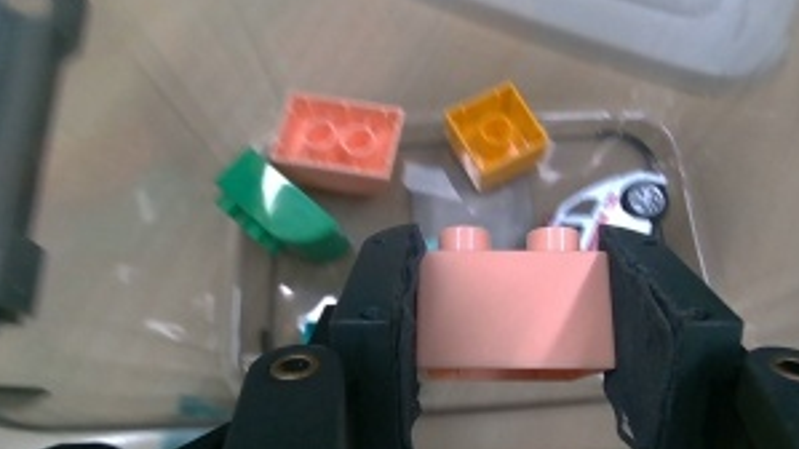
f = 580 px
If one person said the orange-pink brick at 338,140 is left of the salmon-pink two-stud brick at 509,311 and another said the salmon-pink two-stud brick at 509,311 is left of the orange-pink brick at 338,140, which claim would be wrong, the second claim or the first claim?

The second claim

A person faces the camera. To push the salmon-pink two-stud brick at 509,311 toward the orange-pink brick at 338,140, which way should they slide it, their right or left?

Right

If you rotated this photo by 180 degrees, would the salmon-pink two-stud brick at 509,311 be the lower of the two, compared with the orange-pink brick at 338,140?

No

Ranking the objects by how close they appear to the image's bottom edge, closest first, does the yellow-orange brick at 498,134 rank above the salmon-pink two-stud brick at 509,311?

No

